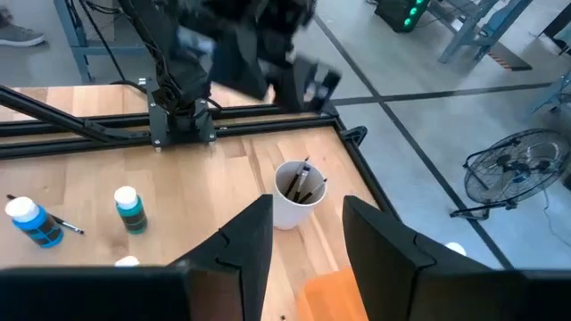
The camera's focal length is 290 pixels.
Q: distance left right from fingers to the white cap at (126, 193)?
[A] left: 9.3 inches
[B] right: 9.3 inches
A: [A] left: 9.3 inches
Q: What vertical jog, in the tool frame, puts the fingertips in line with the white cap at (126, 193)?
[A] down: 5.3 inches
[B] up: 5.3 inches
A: [A] down: 5.3 inches
